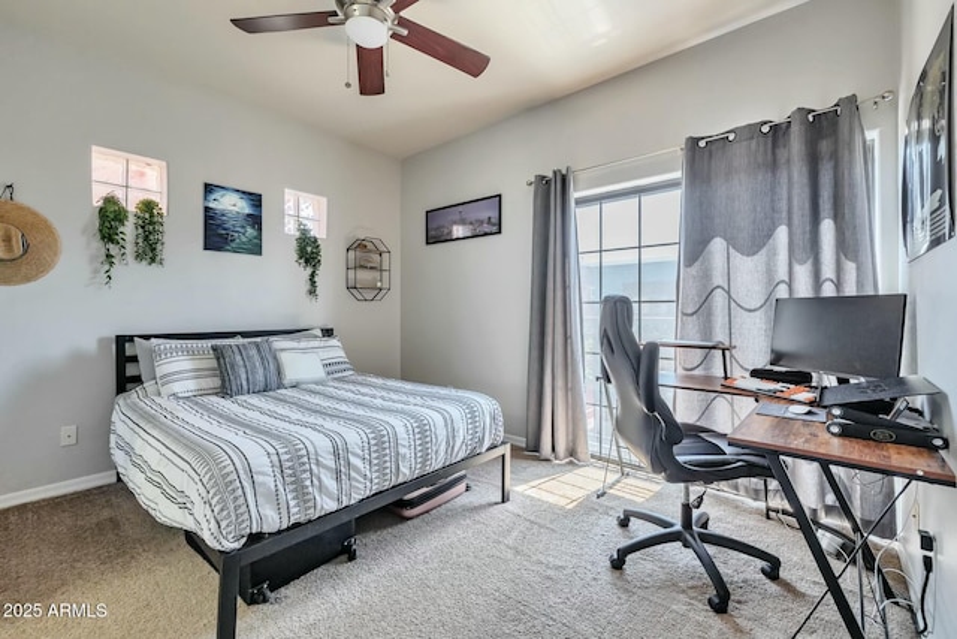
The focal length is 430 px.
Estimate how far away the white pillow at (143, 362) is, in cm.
277.0
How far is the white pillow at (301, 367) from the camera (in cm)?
302.9
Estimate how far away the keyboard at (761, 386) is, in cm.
205.7
